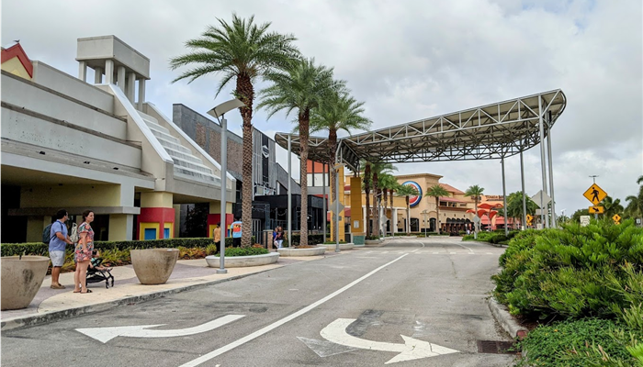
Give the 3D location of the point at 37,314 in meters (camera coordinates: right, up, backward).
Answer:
(-4.81, -2.21, -8.15)

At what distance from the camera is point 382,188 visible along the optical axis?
7088 cm

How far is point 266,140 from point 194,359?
173 feet

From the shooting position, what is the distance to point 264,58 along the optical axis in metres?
21.4

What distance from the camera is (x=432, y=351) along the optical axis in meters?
6.26

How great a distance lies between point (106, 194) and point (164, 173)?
389cm

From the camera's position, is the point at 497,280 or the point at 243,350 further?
the point at 497,280

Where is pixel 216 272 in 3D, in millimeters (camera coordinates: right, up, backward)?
(-3647, -3074, -16703)

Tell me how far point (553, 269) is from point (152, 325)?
20.5 feet

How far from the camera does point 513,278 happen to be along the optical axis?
29.0 feet

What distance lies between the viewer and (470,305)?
1009 centimetres

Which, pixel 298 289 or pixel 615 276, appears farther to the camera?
pixel 298 289

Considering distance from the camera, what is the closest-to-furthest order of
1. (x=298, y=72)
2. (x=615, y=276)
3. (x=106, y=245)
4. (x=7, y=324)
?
(x=615, y=276) < (x=7, y=324) < (x=106, y=245) < (x=298, y=72)

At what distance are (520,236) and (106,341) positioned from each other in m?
11.3

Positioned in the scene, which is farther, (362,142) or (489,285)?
(362,142)

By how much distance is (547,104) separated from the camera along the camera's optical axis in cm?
3247

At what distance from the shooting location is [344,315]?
8.80 m

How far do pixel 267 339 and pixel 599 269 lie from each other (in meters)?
4.44

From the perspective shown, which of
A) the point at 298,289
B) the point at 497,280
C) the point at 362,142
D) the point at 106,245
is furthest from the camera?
the point at 362,142

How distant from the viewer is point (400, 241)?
2196 inches

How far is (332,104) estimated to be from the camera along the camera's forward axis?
104 feet

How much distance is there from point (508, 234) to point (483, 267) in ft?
89.2

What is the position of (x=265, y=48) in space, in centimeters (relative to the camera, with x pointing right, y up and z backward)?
(-253, 608, -2161)
